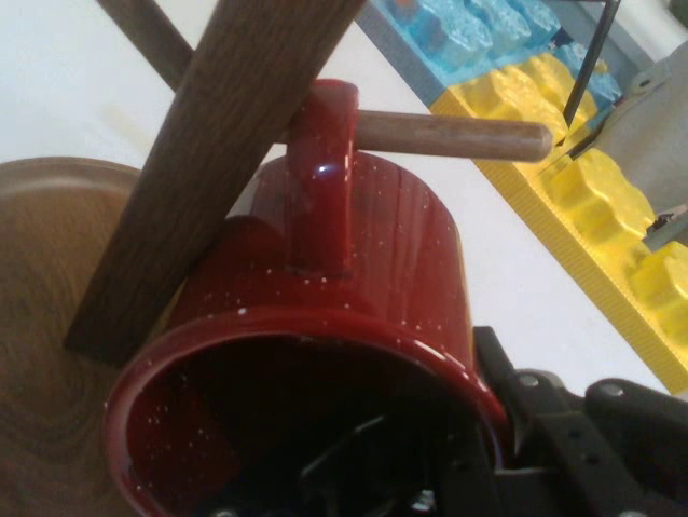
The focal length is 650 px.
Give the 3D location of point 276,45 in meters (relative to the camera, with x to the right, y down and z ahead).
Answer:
(-0.013, -0.043, 0.131)

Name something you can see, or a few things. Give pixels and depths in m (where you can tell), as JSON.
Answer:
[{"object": "red mug", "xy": [376, 269]}, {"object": "trunk", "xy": [215, 161], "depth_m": 0.152}]

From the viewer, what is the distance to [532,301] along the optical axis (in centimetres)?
45.1

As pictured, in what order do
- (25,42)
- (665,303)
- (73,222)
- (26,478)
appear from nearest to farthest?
(26,478) < (73,222) < (25,42) < (665,303)

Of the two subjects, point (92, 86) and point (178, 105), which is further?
point (92, 86)

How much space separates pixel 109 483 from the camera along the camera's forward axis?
0.217m

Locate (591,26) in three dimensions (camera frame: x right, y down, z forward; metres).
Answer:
(0.441, -0.414, 1.172)

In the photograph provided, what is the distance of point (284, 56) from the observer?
133 millimetres

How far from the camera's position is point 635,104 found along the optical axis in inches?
36.49

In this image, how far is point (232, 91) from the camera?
0.139 meters

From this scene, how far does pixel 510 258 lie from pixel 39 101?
31.5 cm

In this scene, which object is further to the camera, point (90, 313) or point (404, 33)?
point (404, 33)

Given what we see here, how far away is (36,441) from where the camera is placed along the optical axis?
21.1cm

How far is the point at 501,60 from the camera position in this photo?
91.3cm

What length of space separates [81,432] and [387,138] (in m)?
0.145

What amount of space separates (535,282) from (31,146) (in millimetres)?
334

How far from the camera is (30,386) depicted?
21.9 centimetres

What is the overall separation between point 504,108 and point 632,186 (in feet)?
0.643
